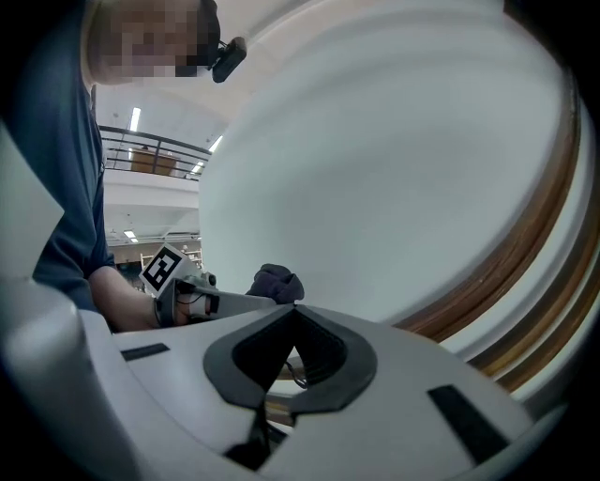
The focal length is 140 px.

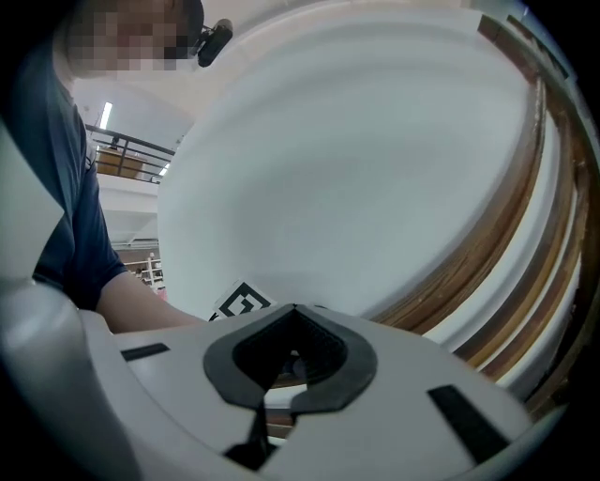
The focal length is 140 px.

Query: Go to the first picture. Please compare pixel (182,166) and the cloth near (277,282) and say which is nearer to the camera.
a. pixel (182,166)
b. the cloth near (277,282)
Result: b
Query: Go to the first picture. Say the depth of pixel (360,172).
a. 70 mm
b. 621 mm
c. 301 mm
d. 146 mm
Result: c
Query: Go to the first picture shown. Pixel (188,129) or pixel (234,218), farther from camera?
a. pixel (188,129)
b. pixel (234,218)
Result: a
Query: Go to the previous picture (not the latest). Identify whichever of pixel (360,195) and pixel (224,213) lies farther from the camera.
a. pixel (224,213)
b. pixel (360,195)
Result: a
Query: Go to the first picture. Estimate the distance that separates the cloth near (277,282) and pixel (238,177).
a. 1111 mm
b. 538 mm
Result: b
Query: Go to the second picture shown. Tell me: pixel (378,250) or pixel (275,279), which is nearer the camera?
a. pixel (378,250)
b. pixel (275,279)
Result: a
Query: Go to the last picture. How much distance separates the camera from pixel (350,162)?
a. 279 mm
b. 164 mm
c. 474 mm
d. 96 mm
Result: a
